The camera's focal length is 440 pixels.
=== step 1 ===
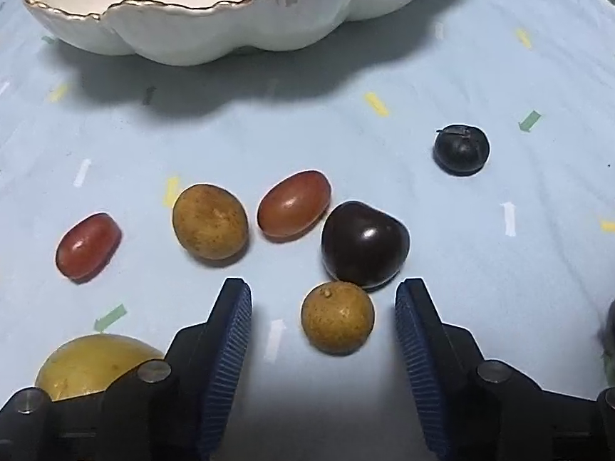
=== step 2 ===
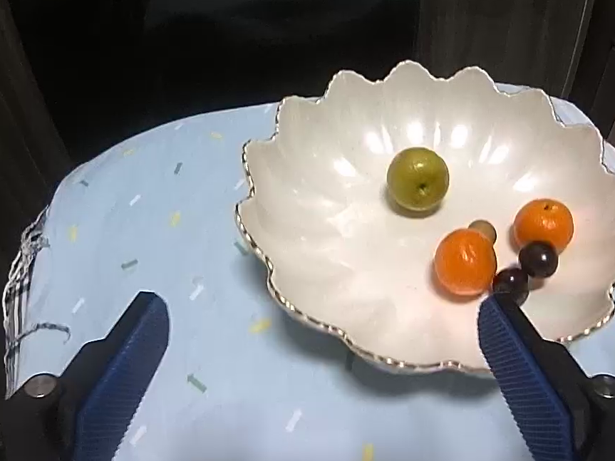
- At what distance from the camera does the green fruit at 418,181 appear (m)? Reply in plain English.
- About 0.314 meters.
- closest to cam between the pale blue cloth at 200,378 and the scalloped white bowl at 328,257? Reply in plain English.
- The pale blue cloth.
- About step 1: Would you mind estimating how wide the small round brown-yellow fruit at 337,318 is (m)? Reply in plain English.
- The small round brown-yellow fruit at 337,318: about 0.022 meters.
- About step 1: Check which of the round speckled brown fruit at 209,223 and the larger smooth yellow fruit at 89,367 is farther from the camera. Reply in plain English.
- The round speckled brown fruit is the more distant one.
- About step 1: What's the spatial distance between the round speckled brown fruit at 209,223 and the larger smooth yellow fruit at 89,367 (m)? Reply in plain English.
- I'd say 0.062 meters.
